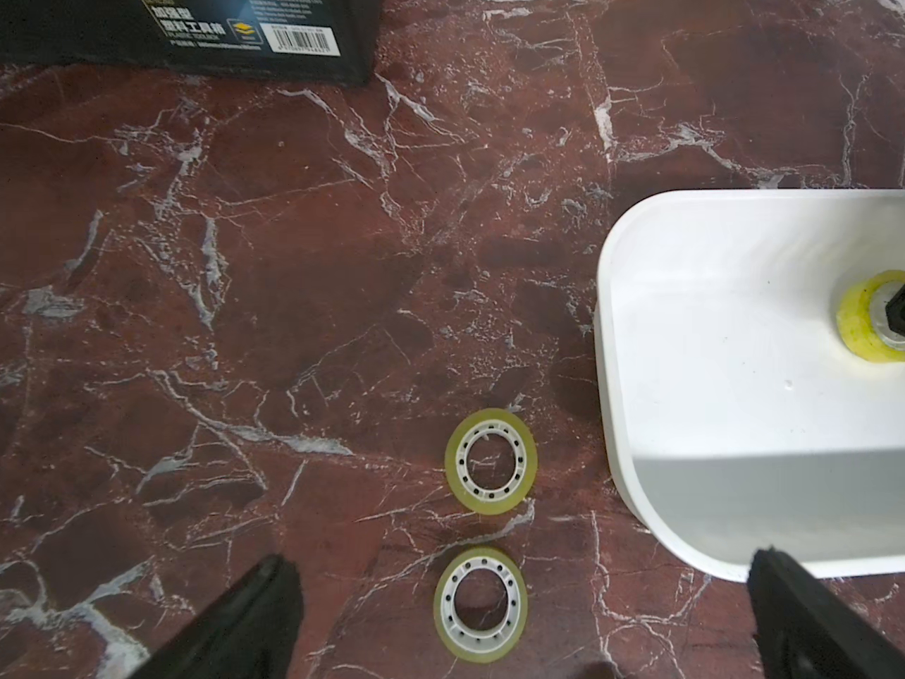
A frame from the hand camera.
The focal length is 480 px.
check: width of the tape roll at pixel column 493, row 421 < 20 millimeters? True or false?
false

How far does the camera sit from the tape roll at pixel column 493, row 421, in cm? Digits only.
24.2

